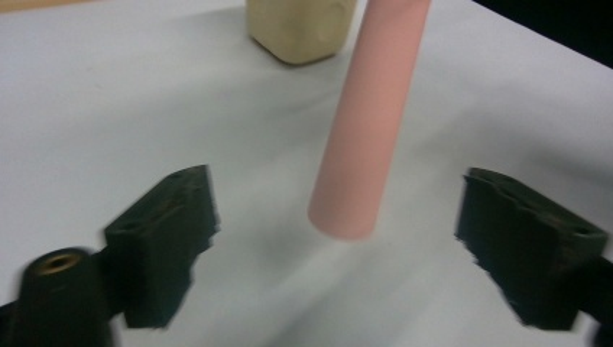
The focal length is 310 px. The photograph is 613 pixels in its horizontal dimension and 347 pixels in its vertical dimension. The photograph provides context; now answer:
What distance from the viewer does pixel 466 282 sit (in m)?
0.185

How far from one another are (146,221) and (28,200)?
0.161m

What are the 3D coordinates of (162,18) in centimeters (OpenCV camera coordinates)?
(-14.5, -15.7, 31.3)

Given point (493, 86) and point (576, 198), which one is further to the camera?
point (493, 86)

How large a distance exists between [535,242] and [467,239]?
23 mm

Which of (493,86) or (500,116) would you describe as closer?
(500,116)

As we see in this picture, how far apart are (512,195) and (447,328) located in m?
0.121

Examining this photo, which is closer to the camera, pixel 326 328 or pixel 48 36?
pixel 326 328

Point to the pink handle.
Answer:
[365,136]

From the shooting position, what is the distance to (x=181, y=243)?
0.075 m

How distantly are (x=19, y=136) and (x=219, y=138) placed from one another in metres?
0.123

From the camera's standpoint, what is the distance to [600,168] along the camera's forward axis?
0.275 meters

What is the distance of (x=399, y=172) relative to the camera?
0.763 ft

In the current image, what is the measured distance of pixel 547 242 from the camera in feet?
0.215

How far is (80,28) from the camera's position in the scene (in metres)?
0.280

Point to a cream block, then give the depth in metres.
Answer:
(301, 28), 0.261 metres

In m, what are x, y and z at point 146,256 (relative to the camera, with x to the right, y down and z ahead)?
(-0.032, 0.017, 0.063)

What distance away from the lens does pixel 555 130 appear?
0.986ft

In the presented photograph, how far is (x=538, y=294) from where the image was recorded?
0.222ft
